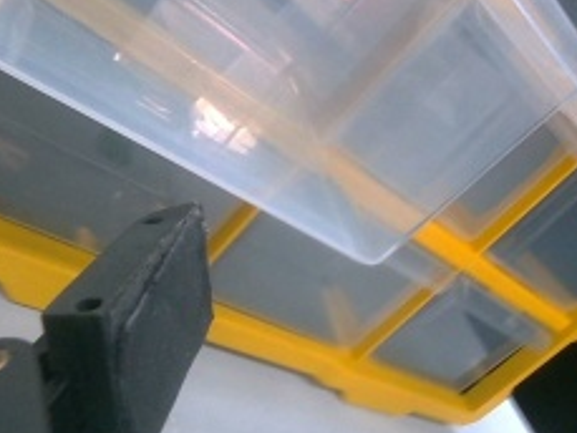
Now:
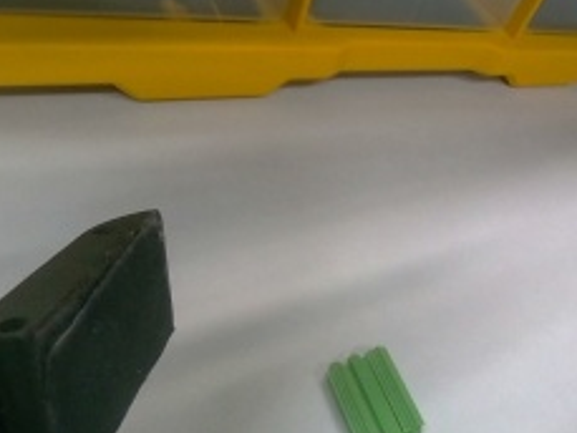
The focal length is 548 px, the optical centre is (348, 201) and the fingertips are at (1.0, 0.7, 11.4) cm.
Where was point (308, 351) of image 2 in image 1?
out of view
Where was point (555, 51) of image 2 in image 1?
[387, 383]
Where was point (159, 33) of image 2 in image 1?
[60, 255]
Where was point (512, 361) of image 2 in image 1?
out of view
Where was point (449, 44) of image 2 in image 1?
[299, 347]
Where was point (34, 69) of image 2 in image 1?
out of view
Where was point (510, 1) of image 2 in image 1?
[363, 328]
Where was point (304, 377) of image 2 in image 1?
out of view
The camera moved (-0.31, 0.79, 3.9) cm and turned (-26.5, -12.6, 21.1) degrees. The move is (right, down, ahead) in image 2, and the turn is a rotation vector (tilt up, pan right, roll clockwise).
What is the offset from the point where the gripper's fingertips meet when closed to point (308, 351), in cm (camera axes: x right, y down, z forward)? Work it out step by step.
Same point in image 1: out of view, so can't triangulate
Depth ≈ 15.3 cm
Right of the camera = (x - centre x) * depth / focal length = (308 - 348) * 15.3 / 548 = -1.1 cm
Down from the camera = (y - centre y) * depth / focal length = (351 - 201) * 15.3 / 548 = 4.2 cm
From the fingertips = (right, down, depth) - fingertips = (-1.1, 4.2, 15.3) - (1.0, 0.7, 11.4) = (-2.1, 3.5, 3.9) cm
Between the fingers? no
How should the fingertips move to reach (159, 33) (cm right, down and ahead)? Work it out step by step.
Same point in image 1: (60, 255)
Lens distortion: small
With the camera's turn undone = (60, 255) rotated by (26.5, 12.6, -21.1) degrees = (185, 80)
Disparity in y = 80 - 33 = 47 px
Pixels from centre = 80 - 201 = -121 px
Depth = (focal length * move down - pixels from centre * move ahead) / disparity = (548 * 0.79 - (-121) * 3.9) / 47 = (432.92 - (-471.9)) / 47 = 904.82 / 47 = 19.3 cm
Right of the camera = (x - centre x) * depth / focal length = (159 - 348) * 19.3 / 548 = -6.7 cm
Down from the camera = (y - centre y) * depth / focal length = (33 - 201) * 19.3 / 548 = -5.9 cm
From the fingertips = (right, down, depth) - fingertips = (-6.7, -5.9, 19.3) - (1.0, 0.7, 11.4) = (-7.7, -6.6, 7.9) cm
Between the fingers? no
